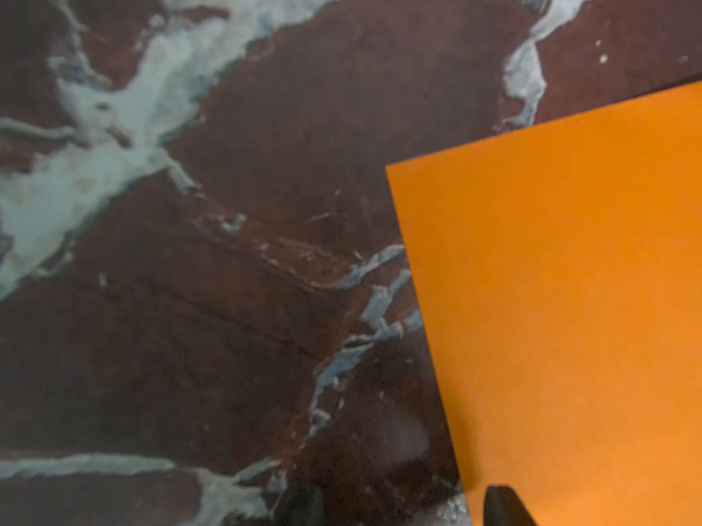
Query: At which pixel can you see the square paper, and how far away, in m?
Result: (628,324), 0.109 m
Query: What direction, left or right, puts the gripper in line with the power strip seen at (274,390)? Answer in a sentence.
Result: No power strip in view, so I can't say.
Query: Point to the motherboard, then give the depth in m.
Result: No motherboard in view, so I can't say.
